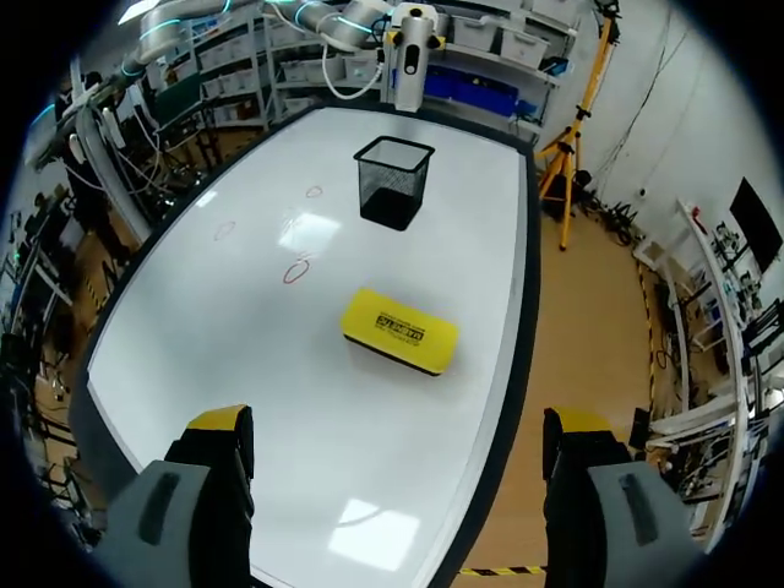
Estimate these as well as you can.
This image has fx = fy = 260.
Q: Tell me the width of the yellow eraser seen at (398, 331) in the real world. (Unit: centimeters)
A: 5.2
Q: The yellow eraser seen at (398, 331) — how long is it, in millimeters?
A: 108
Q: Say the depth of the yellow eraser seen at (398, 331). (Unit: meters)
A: 0.240
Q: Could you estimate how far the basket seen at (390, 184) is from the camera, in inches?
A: 11.1
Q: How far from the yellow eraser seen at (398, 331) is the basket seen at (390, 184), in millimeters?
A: 170
